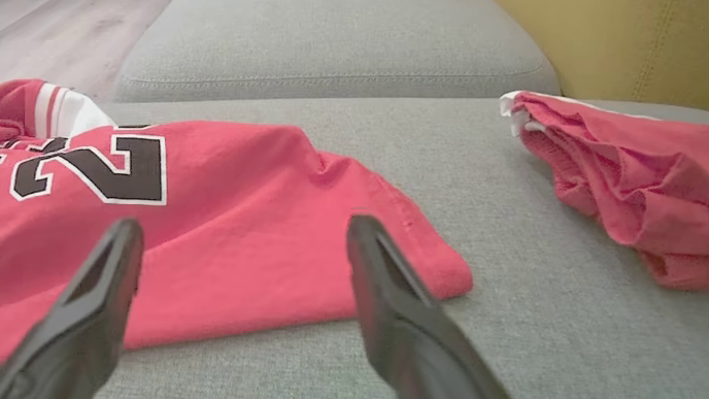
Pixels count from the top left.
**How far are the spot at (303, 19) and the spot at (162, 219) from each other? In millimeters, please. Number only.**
488

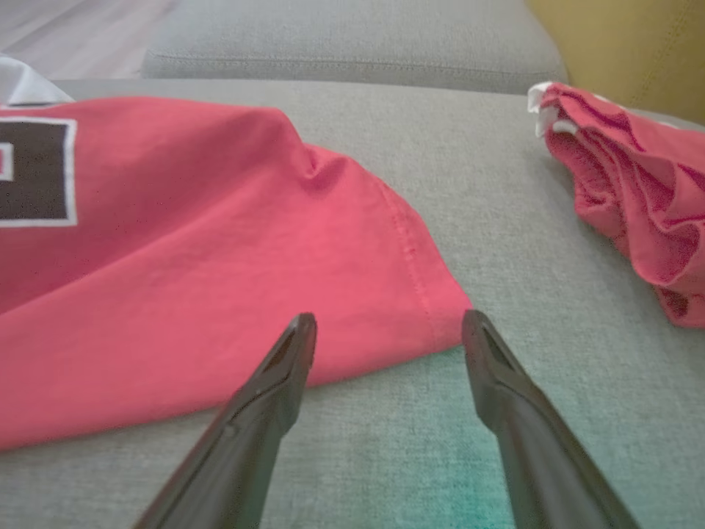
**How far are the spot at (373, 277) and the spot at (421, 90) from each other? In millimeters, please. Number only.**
217

